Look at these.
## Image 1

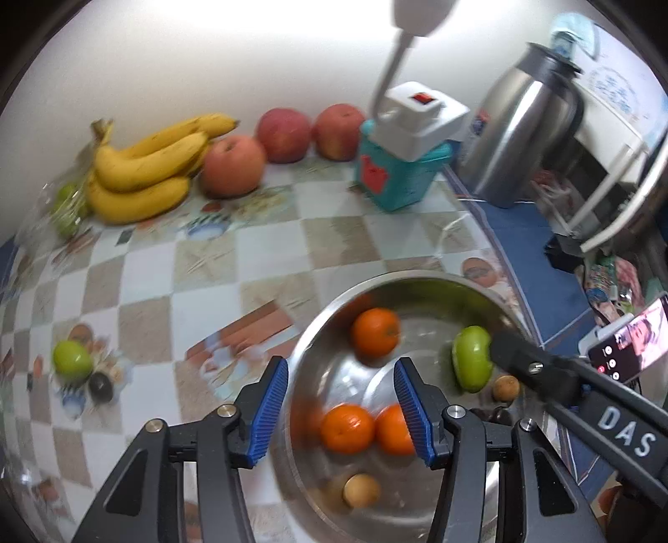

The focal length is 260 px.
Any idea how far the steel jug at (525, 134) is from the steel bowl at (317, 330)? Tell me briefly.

Estimated: 0.357 m.

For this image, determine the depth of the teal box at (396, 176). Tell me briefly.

It's 0.228 m away.

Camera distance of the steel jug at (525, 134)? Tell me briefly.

Its depth is about 0.221 m.

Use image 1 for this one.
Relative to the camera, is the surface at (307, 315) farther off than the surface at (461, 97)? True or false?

false

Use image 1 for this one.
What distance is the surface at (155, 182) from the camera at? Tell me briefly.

Around 0.212 m.

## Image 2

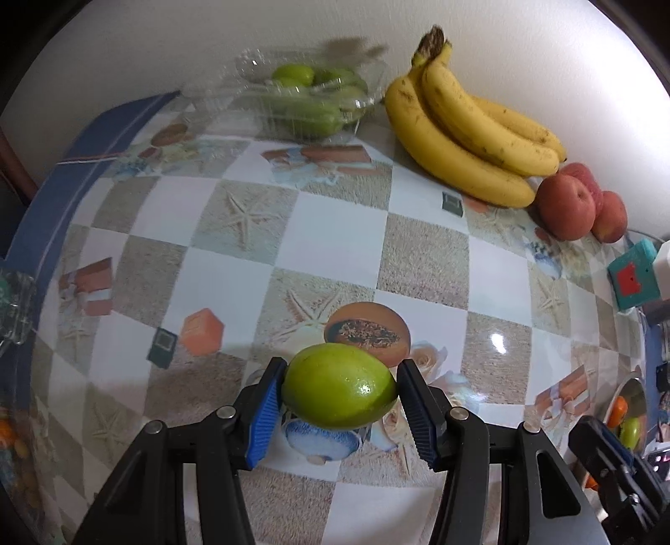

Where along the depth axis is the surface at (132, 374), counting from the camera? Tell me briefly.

0.127 m, roughly.

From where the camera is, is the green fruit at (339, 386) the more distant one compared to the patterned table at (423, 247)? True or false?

false

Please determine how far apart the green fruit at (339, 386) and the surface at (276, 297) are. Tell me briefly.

Close to 0.080 m.

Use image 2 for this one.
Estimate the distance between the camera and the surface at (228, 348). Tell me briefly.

Approximately 0.142 m.

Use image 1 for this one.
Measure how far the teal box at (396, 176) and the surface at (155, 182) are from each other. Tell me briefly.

roughly 0.260 m

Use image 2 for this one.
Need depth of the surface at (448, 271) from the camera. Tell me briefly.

It's about 0.169 m away.

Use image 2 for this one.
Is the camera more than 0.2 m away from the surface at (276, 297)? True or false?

false

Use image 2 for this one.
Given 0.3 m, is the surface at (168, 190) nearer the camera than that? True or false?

true

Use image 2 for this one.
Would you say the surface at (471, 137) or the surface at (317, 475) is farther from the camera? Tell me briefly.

The surface at (471, 137) lies farther out.

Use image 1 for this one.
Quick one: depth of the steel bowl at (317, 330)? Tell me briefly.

I'd estimate 0.172 m.

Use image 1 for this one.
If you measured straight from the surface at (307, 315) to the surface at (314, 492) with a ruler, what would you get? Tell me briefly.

Around 0.136 m.

